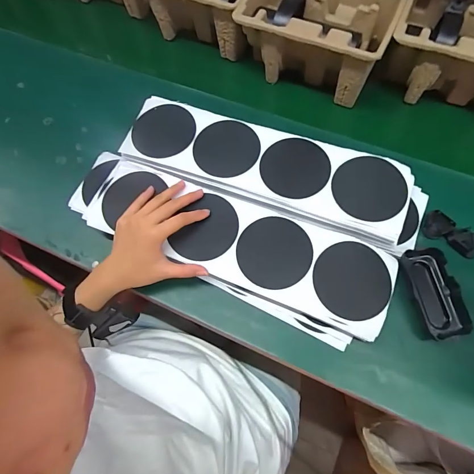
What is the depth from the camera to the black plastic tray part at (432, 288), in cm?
39.8
